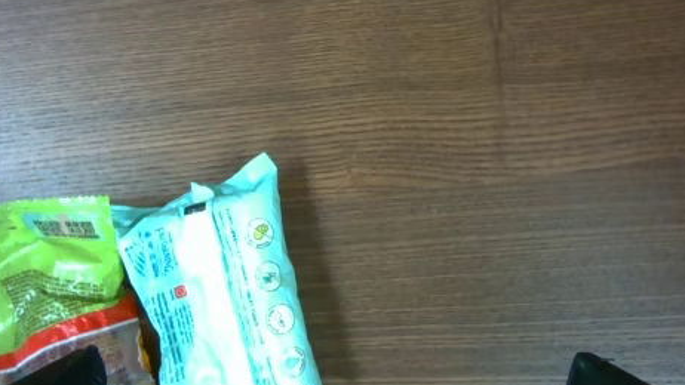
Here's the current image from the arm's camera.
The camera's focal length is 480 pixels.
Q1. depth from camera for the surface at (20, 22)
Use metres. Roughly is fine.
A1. Close to 0.24 m.

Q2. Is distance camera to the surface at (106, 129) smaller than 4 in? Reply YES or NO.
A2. NO

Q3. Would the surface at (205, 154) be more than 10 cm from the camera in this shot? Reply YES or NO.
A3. YES

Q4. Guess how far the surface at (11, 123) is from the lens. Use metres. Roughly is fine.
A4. Around 0.24 m.

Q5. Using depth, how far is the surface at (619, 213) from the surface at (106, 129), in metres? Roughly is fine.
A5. Roughly 0.25 m.

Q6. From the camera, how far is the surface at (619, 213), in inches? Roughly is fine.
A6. Roughly 9 in.

